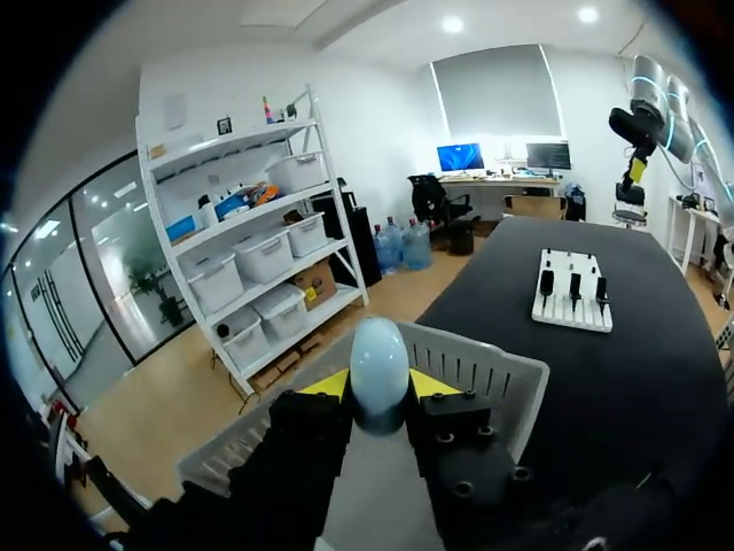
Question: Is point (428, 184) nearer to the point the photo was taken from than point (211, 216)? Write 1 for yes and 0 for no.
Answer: 0

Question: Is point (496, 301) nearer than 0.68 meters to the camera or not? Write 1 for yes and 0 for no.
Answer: 1

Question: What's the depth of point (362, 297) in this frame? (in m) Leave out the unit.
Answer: 1.93

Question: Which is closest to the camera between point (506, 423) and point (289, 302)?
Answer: point (506, 423)

